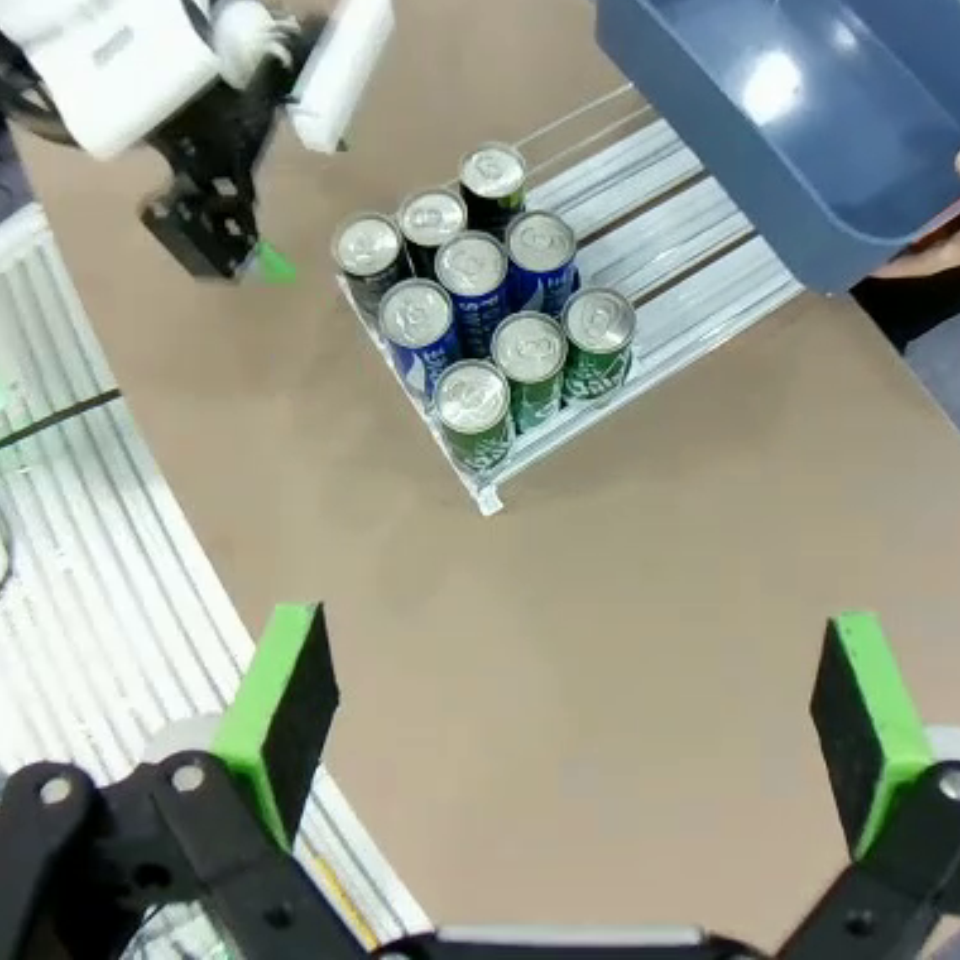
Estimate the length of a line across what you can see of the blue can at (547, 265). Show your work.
Physical span ≈ 4.5 cm
Edge pixels: (511, 265), (574, 265)
Apparent span = 574 - 511 = 63 px
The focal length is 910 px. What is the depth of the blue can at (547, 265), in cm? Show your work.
Depth = focal length · physical span / apparent span = 910 · 4.5 / 63 = 65.0 cm
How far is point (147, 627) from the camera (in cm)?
81.3
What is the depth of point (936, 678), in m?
0.675
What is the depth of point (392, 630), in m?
0.690
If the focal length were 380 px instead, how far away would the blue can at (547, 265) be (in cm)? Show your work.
Depth = focal length · physical span / apparent span = 380 · 4.5 / 63 = 27.1 cm
